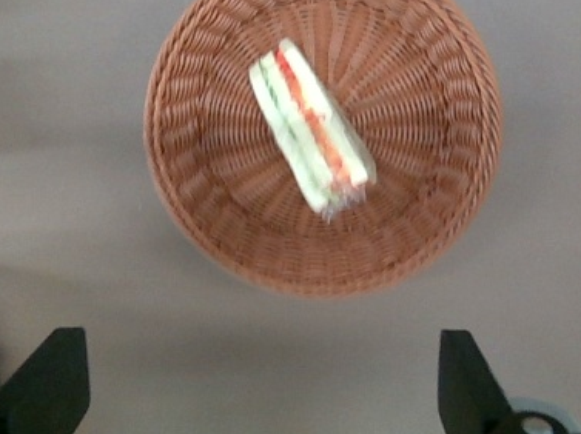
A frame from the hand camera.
grip width for the sandwich (cm) = 5.2
camera depth of the basket (cm) = 50.3
